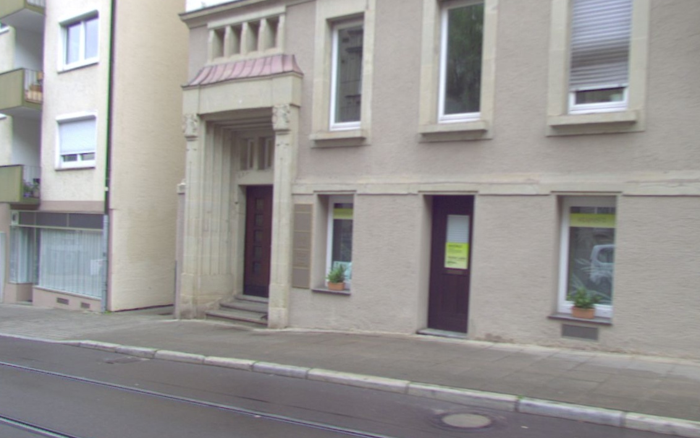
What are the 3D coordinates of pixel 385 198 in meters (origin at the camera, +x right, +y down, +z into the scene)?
(0.62, -0.34, 10.45)

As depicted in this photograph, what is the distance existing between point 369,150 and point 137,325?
6.28 m

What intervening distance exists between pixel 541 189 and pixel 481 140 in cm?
128

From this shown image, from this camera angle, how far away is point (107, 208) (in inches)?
625

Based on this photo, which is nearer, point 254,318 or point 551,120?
point 551,120

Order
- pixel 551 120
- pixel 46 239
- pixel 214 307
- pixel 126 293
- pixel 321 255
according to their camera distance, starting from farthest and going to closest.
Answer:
pixel 46 239, pixel 126 293, pixel 214 307, pixel 321 255, pixel 551 120

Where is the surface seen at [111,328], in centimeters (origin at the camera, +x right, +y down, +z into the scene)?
(-482, 217, 1279)

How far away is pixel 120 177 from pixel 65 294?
12.7 ft

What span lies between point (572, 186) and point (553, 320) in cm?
187

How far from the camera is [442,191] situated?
979 centimetres

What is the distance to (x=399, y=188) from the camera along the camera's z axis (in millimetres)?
10267

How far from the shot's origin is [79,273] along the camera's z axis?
17010mm

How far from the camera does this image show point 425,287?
10142 mm

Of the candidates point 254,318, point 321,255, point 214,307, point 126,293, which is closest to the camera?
point 321,255

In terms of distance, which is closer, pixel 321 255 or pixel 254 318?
pixel 321 255

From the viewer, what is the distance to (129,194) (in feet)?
53.0

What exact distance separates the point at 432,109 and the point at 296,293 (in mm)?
4164

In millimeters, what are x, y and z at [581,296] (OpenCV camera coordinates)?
(3273, 1054, 8490)

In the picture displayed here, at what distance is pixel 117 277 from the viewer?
52.1ft

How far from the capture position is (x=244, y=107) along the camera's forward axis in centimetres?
1238

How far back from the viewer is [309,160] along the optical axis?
1167 centimetres

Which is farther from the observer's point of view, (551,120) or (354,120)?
(354,120)

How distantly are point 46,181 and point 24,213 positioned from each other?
5.30ft
